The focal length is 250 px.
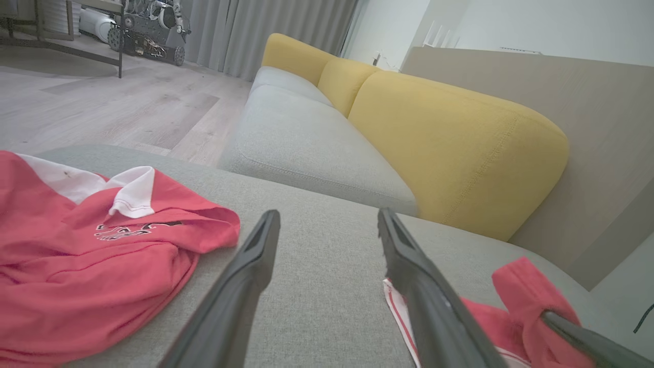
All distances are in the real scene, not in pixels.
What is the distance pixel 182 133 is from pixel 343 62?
138.4cm

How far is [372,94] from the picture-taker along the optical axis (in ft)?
4.396

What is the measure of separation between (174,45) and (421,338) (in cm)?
345.8

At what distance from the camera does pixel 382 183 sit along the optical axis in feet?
2.298

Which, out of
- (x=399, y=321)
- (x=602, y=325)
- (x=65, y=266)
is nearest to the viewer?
(x=65, y=266)

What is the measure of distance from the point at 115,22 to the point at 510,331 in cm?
342.1

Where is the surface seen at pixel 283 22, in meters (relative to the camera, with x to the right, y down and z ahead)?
(-0.548, -2.150, 3.055)

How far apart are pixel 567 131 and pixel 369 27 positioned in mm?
2332

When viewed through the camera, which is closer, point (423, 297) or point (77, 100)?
point (423, 297)

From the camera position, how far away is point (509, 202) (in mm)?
692

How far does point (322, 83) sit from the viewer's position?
2426 mm

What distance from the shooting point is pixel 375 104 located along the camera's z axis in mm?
1273

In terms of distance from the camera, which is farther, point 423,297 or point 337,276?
point 337,276

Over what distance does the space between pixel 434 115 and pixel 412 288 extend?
2.902 feet

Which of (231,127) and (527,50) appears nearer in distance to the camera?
(527,50)

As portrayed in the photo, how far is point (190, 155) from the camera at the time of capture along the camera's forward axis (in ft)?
3.731

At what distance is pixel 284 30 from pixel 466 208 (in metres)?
3.337

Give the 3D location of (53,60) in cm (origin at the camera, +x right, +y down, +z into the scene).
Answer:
(-179.8, -88.9, 151.8)

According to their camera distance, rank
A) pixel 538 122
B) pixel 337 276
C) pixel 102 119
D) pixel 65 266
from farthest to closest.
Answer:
1. pixel 102 119
2. pixel 538 122
3. pixel 337 276
4. pixel 65 266

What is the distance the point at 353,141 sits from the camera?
0.911m

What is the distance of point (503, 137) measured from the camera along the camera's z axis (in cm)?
61.7

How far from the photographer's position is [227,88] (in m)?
2.528

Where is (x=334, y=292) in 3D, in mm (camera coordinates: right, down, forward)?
(7, 99, 254)
